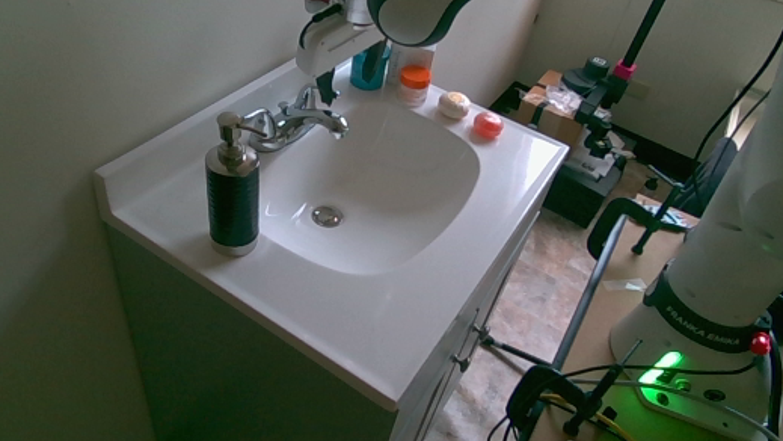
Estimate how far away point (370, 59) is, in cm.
95.2
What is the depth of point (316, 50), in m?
0.803
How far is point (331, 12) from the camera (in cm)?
79.0
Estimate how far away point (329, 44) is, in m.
0.820
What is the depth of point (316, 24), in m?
0.788
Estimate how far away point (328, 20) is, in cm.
79.9
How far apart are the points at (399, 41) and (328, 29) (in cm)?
14.4
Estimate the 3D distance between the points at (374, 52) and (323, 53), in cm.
13.7
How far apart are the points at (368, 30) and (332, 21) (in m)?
0.076
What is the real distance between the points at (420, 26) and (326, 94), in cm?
29.2
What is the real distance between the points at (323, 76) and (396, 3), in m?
0.257
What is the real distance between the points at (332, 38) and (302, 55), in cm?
4.8
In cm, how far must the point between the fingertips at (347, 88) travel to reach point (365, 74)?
4.0
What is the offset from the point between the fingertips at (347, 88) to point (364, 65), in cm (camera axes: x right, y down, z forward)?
2.7, -3.7, 0.2
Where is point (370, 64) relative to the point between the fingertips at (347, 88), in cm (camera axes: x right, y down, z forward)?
3.7, -3.6, -1.3
